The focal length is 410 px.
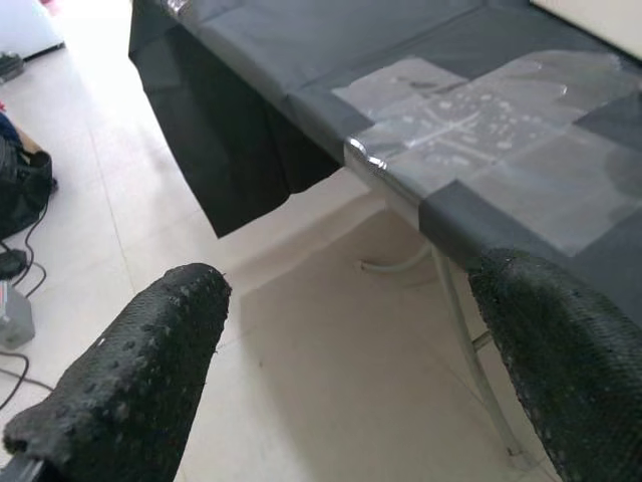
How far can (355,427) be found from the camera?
80.3 centimetres

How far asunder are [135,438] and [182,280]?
30 mm

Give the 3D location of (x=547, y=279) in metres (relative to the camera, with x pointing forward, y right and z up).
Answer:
(0.076, 0.042, -0.006)

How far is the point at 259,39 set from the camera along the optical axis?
0.315 m

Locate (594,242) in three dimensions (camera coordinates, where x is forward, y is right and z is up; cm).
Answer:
(13.1, 8.9, 0.2)

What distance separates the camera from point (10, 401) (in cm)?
100.5

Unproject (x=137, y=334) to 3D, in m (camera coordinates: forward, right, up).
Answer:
(0.064, -0.030, -0.014)

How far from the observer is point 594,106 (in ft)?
0.575

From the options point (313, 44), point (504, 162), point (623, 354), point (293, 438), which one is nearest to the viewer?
point (623, 354)

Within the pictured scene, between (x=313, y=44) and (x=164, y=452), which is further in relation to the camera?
(x=313, y=44)

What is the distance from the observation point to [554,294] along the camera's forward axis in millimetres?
73

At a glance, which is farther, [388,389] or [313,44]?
[388,389]

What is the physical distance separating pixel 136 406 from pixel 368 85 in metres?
0.213

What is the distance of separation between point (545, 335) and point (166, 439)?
2.70 inches

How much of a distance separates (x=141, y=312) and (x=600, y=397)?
0.246 feet

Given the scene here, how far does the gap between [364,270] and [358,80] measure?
815 mm

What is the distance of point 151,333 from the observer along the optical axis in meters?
0.065

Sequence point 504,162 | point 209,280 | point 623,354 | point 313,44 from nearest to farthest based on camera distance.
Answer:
point 623,354 → point 209,280 → point 504,162 → point 313,44

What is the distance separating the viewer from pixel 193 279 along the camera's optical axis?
0.083m

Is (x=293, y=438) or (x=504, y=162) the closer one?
(x=504, y=162)

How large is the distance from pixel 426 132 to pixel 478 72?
55mm

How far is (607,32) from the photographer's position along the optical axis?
0.203m

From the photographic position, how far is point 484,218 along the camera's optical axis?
0.162 m
